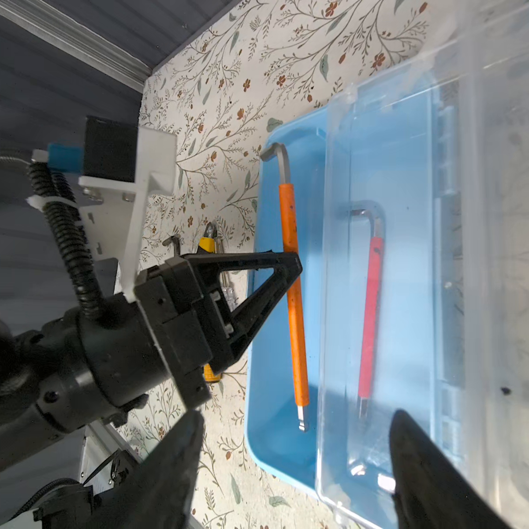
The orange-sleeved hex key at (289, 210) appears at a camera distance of 8.4 inches.
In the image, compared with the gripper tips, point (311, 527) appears lower.
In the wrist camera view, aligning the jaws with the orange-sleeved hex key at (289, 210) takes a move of 0.1 inches left and 0.8 inches up.
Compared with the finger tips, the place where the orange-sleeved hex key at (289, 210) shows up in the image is higher.
